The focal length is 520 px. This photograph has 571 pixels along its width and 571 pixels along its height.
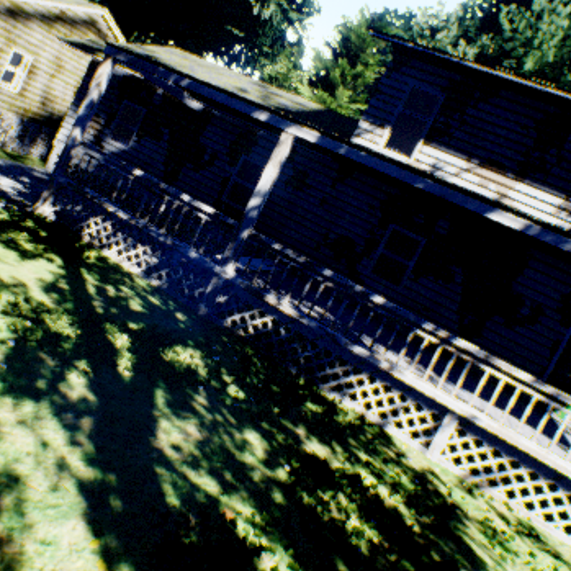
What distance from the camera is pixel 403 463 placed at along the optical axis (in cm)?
903

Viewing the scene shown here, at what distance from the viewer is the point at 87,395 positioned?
6091 millimetres

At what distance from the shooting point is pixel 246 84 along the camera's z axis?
19.6m

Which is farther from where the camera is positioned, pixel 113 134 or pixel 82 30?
pixel 82 30

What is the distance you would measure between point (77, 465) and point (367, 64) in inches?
1210

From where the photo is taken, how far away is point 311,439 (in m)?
8.12

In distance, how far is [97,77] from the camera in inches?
458

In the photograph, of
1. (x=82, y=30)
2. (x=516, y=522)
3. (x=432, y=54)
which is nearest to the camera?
(x=516, y=522)

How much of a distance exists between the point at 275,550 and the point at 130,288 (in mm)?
6391

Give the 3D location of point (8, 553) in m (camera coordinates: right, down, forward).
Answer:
(-1.95, 1.85, 3.78)

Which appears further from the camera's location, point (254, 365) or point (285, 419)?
point (254, 365)

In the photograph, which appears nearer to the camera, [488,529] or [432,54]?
[488,529]

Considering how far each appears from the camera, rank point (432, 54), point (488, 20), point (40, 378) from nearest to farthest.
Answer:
1. point (40, 378)
2. point (432, 54)
3. point (488, 20)

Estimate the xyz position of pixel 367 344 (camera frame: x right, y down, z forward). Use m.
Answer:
(1.62, 1.12, 11.16)

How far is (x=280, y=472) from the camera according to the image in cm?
677

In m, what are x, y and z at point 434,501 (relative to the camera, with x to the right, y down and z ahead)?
(2.09, 3.04, 8.29)

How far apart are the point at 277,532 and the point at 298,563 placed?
365mm

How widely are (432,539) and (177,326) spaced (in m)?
5.16

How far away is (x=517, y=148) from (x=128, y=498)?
42.1 ft

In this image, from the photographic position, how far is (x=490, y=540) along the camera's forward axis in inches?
311

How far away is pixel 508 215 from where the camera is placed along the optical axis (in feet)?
30.4

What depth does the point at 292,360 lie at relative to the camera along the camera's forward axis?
418 inches

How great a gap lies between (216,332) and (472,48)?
29.1m
